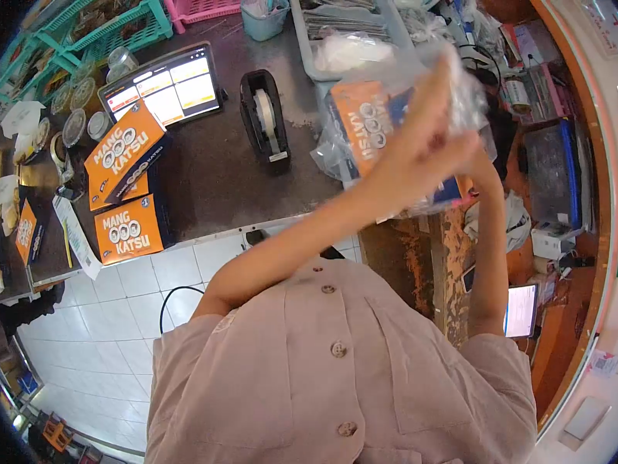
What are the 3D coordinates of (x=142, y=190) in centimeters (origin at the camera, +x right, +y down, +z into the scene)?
(-31.7, -7.7, 36.7)

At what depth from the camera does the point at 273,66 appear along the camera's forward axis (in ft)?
1.51

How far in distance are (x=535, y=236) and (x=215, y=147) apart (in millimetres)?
1164

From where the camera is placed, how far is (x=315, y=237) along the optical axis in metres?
0.21

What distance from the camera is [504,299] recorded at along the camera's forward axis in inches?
10.46

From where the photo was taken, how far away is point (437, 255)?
62.1cm

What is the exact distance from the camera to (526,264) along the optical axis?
2.247ft

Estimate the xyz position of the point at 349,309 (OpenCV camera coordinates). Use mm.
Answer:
(38, 74, 218)

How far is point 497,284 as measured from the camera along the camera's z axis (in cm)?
26.6

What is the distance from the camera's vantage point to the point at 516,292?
59.5cm

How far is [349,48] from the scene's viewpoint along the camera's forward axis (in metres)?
0.40

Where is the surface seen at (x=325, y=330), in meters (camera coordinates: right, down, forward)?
(0.013, 0.085, 0.194)

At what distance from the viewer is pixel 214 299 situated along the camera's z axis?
257mm

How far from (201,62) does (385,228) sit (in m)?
1.17
